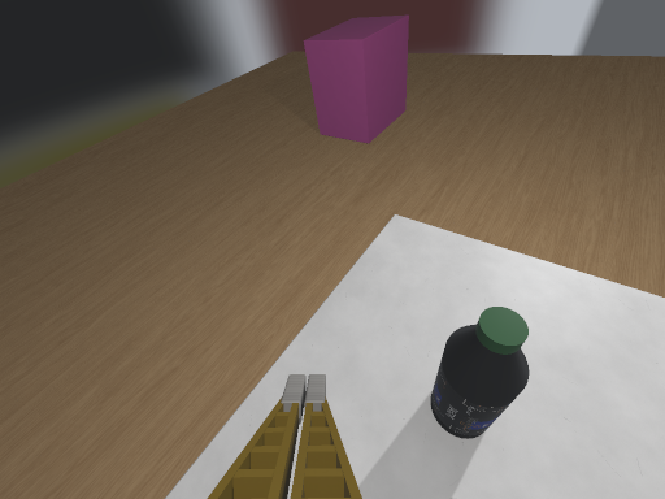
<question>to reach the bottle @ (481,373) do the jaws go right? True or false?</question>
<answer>True.</answer>
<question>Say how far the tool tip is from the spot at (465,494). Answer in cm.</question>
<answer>~27.8 centimeters.</answer>
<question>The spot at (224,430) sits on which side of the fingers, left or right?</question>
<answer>Left.</answer>
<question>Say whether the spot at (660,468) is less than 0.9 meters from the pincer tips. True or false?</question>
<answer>True.</answer>
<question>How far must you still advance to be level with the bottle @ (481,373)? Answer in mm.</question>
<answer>~96 millimeters.</answer>
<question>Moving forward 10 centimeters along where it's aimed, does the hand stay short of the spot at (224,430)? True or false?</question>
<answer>True.</answer>
